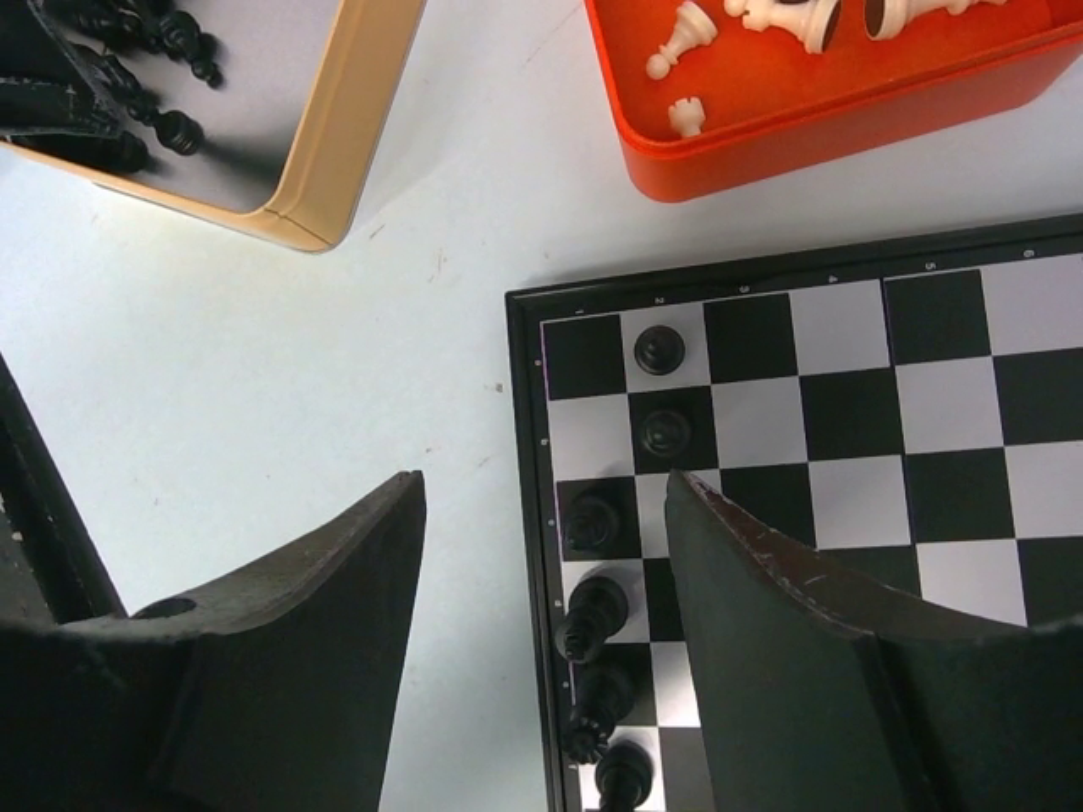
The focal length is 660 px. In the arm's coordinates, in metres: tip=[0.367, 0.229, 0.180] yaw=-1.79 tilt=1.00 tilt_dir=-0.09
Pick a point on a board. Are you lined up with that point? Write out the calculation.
Board: at (877, 396)
Spot straight below the gripper: (611, 478)
Gap right in the picture ≈ 0.108 m
Gap up in the picture ≈ 0.032 m
Picture right, in the arm's axes = (cos(yaw), sin(yaw)) = (cos(-1.79), sin(-1.79)) = (-0.217, -0.976)
Picture up, in the arm's axes = (-sin(yaw), cos(yaw)) = (0.976, -0.217)
Move = gap right × picture right + gap up × picture up = 0.108 × (-0.217, -0.976) + 0.032 × (0.976, -0.217) = (0.008, -0.112) m
Target = tip + move = (0.367, 0.229) + (0.008, -0.112) = (0.375, 0.117) m
Length of the move = √(0.008² + (-0.112)²) = 0.112 m
Lined up (within 0.02 m)? 0.112 ≥ 0.02, so no
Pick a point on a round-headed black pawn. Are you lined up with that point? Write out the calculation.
Round-headed black pawn: at (667, 430)
Spot straight below the gripper: (611, 478)
Gap right in the picture ≈ 0.024 m
Gap up in the picture ≈ 0.020 m
Picture right, in the arm's axes = (cos(yaw), sin(yaw)) = (cos(-1.79), sin(-1.79)) = (-0.217, -0.976)
Picture up, in the arm's axes = (-sin(yaw), cos(yaw)) = (0.976, -0.217)
Move = gap right × picture right + gap up × picture up = 0.024 × (-0.217, -0.976) + 0.020 × (0.976, -0.217) = (0.014, -0.028) m
Target = tip + move = (0.367, 0.229) + (0.014, -0.028) = (0.381, 0.201) m
Length of the move = √(0.014² + (-0.028)²) = 0.031 m
Lined up (within 0.02 m)? 0.031 ≥ 0.02, so no
